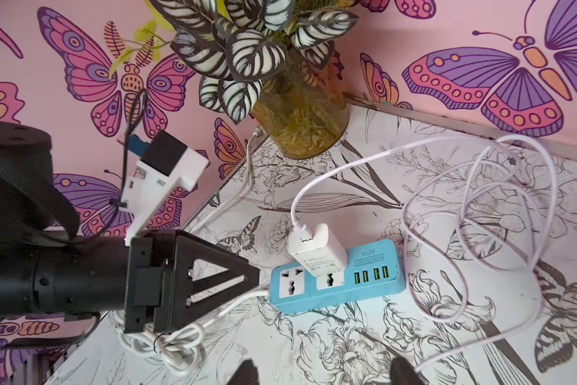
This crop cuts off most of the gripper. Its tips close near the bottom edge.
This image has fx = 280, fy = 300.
Q1. In image terms, is the blue power strip at pixel (372, 277) left of the end effector? Reply YES or NO.
A1. NO

Q2. What distance is the white charger at pixel (317, 249) from the robot's fingertips? Reply in plain English.
A2. Measured at the fingertips, my distance to the white charger at pixel (317, 249) is 19 cm.

Q3. Distance the end effector must still advance to draw even with the blue power strip at pixel (372, 277)? Reply in plain English.
A3. For the fingertips to be even with the blue power strip at pixel (372, 277), the arm must advance 18 cm.

